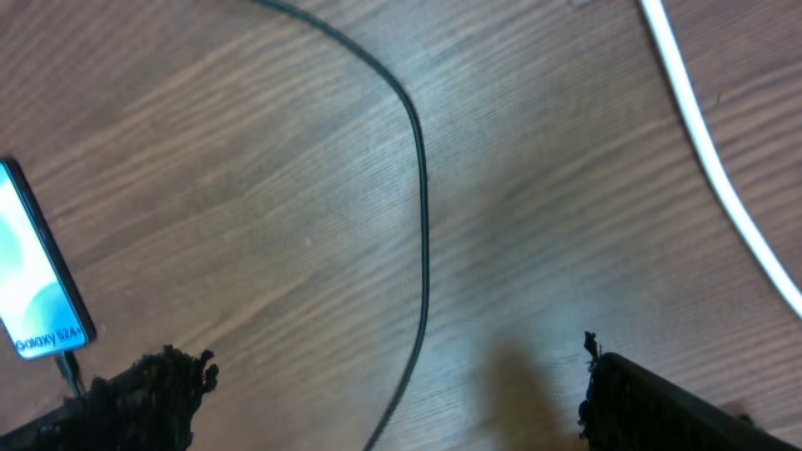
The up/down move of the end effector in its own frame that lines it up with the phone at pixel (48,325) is 14.1 centimeters down.
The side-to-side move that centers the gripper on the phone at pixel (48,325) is 28.7 centimeters left.
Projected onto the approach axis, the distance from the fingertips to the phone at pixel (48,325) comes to 19.1 centimeters.
